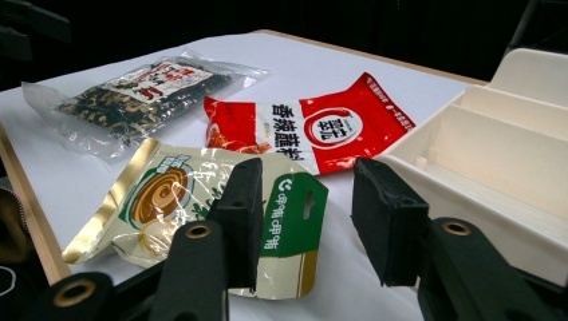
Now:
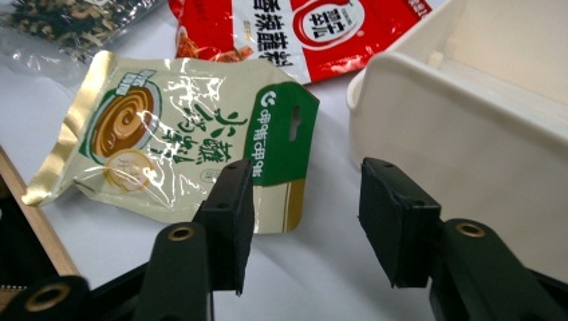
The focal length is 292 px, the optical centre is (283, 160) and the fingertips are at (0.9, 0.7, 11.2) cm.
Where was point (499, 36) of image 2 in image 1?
[469, 148]
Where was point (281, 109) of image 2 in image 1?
[297, 193]
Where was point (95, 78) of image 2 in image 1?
[139, 158]
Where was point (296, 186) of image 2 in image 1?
[310, 256]
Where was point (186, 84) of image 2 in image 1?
[216, 169]
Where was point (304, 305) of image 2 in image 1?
out of view
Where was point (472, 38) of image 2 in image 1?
[449, 148]
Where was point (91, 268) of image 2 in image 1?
out of view
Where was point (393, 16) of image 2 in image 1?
[385, 128]
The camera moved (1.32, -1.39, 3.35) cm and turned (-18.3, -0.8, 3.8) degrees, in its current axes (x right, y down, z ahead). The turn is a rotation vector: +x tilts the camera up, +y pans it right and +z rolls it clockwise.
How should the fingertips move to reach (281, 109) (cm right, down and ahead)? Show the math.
In image 1: (297, 193)
Lens distortion: small
Corrected for the turn = (297, 193) rotated by (18.3, 0.8, -3.8) degrees = (300, 98)
Parallax in x = 300 - 281 = 19 px
Pixels from centre = 300 - 283 = 17 px
Depth = (focal length × move right - pixels from centre × move ahead) / parallax = (292 × 1.32 - 17 × 3.35) / 19 = (385.44 - 56.95) / 19 = 328.49 / 19 = 17.3 cm
Right of the camera = (x - centre x) × depth / focal length = (281 - 283) × 17.3 / 292 = -0.1 cm
Down from the camera = (y - centre y) × depth / focal length = (109 - 160) × 17.3 / 292 = -3.0 cm
From the fingertips = (right, down, depth) - fingertips = (-0.1, -3.0, 17.3) - (0.9, 0.7, 11.2) = (-1.0, -3.7, 6.1) cm
Is that point where the fingertips would close? no
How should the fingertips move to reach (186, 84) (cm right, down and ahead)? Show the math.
In image 1: (216, 169)
Lens distortion: small
Corrected for the turn = (216, 169) rotated by (18.3, 0.8, -3.8) degrees = (215, 78)
Parallax in x = 215 - 186 = 29 px
Pixels from centre = 215 - 283 = -68 px
Depth = (focal length × move right - pixels from centre × move ahead) / parallax = (292 × 1.32 - (-68) × 3.35) / 29 = (385.44 - (-227.8)) / 29 = 613.24 / 29 = 21.1 cm
Right of the camera = (x - centre x) × depth / focal length = (186 - 283) × 21.1 / 292 = -7.0 cm
Down from the camera = (y - centre y) × depth / focal length = (84 - 160) × 21.1 / 292 = -5.5 cm
From the fingertips = (right, down, depth) - fingertips = (-7.0, -5.5, 21.1) - (0.9, 0.7, 11.2) = (-7.9, -6.2, 9.9) cm
Is that point where the fingertips would close? no
